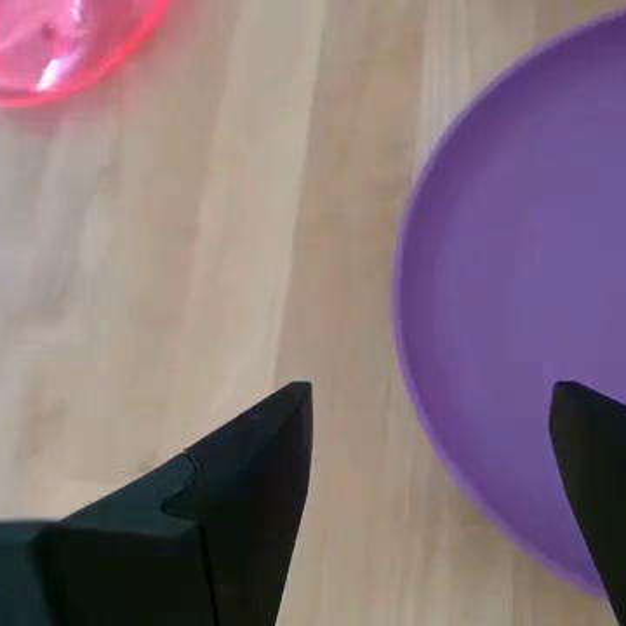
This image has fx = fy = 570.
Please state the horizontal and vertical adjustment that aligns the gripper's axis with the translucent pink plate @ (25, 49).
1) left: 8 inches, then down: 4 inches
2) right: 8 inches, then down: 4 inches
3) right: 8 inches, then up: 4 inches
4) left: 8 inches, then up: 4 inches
4) left: 8 inches, then up: 4 inches

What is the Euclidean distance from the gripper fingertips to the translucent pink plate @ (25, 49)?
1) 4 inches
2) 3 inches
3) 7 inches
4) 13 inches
4) 13 inches

